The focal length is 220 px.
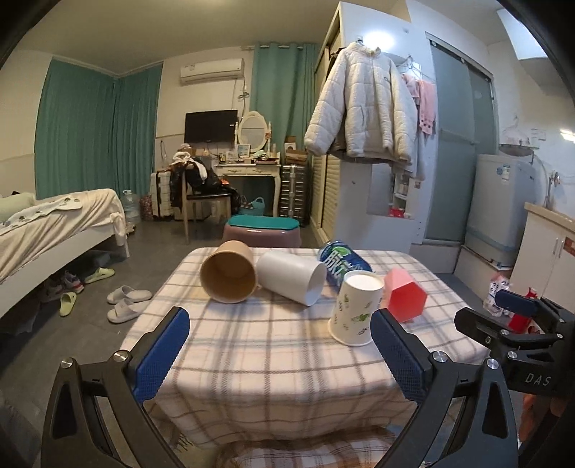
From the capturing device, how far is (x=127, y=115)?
2487 millimetres

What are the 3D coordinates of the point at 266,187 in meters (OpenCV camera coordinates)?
(-0.149, -0.712, 2.607)

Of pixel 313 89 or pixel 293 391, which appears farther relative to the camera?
pixel 313 89

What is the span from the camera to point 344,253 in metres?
0.38

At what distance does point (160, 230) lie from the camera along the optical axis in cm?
227.7

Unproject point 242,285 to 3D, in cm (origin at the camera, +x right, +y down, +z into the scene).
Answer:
(-6.3, 6.6, 37.0)

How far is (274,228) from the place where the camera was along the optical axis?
89.4 cm

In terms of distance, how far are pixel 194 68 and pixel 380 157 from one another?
279.5 cm

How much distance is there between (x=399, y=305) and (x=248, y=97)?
3.02 meters

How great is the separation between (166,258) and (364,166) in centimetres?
159.8

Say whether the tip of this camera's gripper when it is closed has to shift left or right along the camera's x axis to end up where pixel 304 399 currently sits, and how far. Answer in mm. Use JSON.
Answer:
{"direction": "right", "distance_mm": 27}

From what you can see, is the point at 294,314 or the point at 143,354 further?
the point at 294,314

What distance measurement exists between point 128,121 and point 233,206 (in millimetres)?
2686

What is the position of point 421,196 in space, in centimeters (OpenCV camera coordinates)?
(102.7, -36.2, 133.2)

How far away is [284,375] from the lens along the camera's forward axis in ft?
0.71

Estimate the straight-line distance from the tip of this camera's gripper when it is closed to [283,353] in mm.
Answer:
152

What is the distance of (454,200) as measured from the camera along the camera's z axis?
1.33 metres

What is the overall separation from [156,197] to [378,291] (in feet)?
9.71

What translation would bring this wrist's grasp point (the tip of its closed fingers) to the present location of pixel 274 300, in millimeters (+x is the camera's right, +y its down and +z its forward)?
(-7, 53, 224)

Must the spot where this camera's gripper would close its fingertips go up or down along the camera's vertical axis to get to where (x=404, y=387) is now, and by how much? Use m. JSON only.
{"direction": "down", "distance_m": 0.021}

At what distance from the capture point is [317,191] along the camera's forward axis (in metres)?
2.30

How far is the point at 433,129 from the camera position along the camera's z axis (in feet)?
3.68

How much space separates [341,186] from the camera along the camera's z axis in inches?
51.04

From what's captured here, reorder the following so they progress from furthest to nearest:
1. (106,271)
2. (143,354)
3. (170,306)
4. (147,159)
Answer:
(147,159) → (106,271) → (170,306) → (143,354)

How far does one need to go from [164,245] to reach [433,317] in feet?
6.84

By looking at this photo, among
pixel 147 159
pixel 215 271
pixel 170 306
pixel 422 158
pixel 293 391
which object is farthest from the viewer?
pixel 147 159
